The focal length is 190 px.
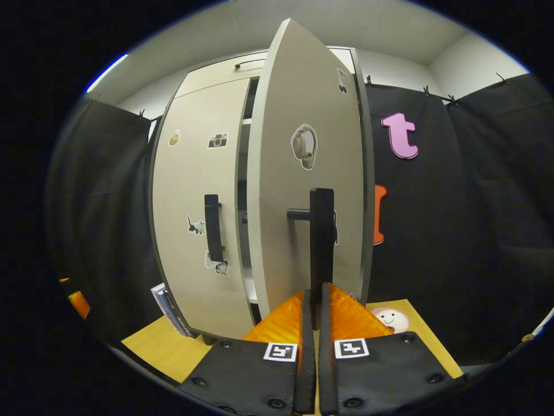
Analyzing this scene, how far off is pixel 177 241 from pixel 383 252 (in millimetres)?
686

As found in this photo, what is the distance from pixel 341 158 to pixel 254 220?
14.4cm

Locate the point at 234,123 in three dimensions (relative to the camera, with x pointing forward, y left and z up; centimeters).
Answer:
(25.9, 7.4, 14.9)

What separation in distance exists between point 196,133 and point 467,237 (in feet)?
3.465

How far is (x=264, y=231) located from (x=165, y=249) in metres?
0.274

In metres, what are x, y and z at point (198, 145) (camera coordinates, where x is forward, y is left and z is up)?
(0.268, 0.132, 0.113)

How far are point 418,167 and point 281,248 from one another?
0.729 metres

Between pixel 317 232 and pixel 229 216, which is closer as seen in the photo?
pixel 317 232

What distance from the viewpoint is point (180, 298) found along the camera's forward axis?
0.998 feet

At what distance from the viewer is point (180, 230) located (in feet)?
0.929

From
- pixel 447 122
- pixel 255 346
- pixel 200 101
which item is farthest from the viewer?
pixel 447 122

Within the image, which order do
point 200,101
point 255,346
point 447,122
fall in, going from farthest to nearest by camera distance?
point 447,122, point 200,101, point 255,346

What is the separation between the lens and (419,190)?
56.2cm

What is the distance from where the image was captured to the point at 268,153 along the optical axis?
126 millimetres

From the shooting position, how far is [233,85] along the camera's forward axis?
0.257m

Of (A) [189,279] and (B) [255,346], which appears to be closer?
(B) [255,346]

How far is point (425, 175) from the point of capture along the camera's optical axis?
552 millimetres

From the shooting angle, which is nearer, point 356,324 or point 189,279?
point 356,324

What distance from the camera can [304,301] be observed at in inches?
4.27

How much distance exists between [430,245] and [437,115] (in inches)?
27.51

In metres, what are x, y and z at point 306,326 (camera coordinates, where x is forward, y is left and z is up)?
(0.081, -0.012, -0.073)

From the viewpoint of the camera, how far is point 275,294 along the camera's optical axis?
129mm

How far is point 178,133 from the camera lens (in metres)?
0.274
